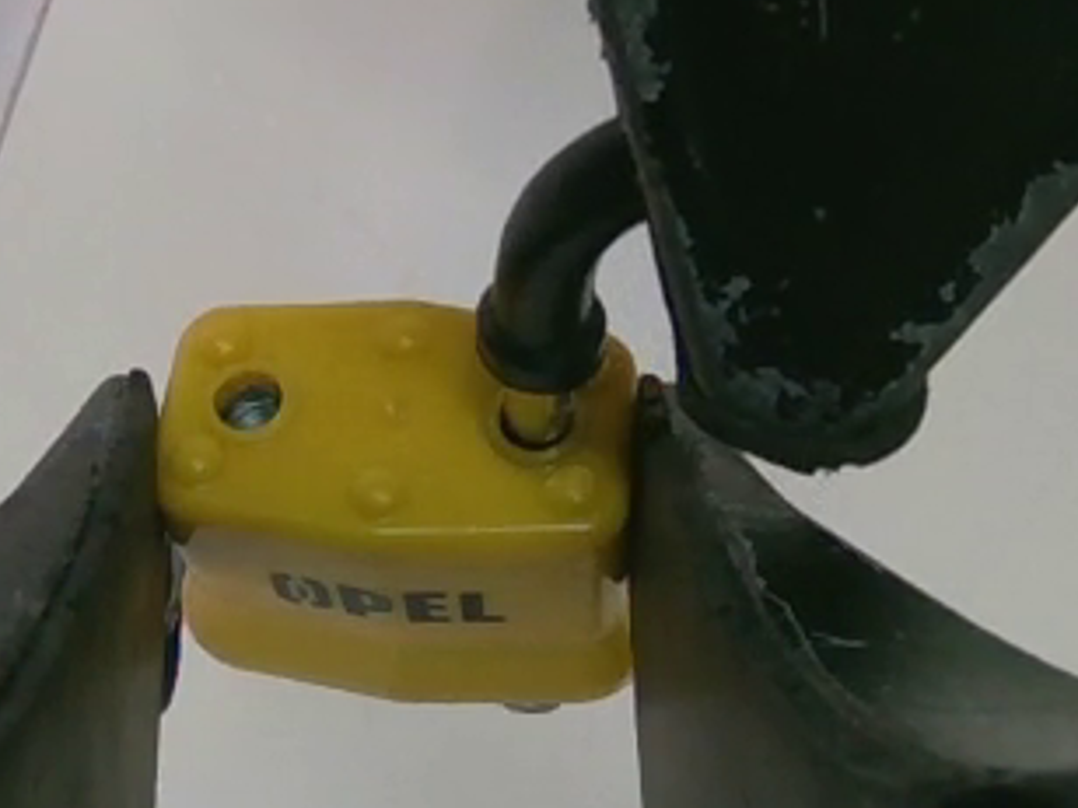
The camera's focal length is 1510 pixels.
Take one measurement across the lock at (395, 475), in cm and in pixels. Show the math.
Real size ≈ 3.9 cm
Endpoints: (390, 697), (400, 301)
Size in the image = √((400 − 390)² + (697 − 301)²) = 396 px
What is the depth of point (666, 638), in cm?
11.8
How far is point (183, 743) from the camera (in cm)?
59.7
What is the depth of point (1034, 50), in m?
0.09
